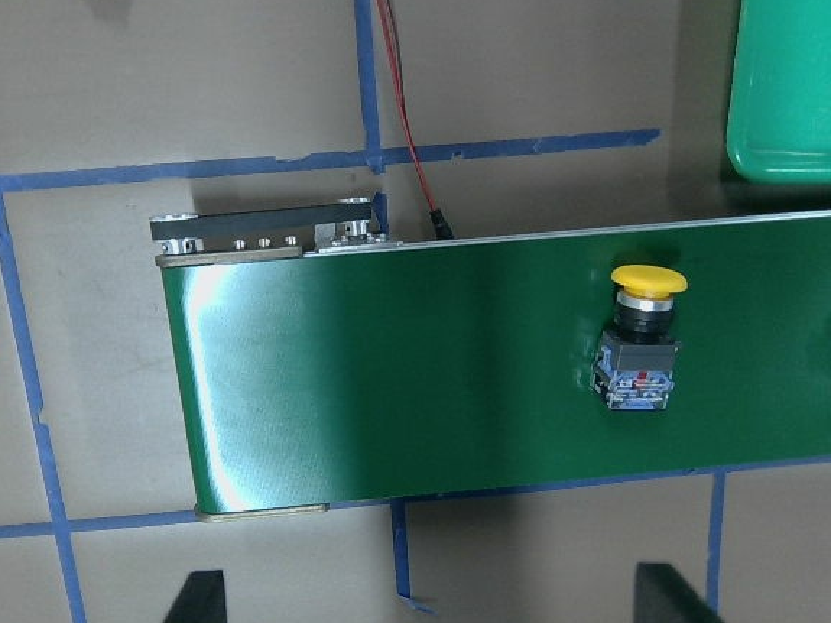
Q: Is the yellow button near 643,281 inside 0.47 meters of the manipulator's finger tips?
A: Yes.
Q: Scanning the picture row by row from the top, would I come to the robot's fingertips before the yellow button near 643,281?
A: No.
